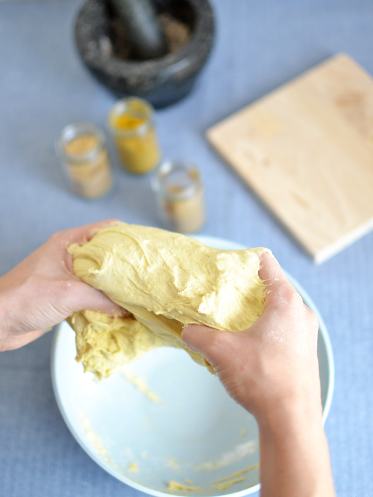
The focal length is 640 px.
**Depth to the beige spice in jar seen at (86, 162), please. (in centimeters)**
68

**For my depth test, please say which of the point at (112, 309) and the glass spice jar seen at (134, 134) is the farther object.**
glass spice jar seen at (134, 134)

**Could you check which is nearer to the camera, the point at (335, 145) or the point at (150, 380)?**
point at (150, 380)

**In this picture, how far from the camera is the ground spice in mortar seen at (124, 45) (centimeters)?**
78

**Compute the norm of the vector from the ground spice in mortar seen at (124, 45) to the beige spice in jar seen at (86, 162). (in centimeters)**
18

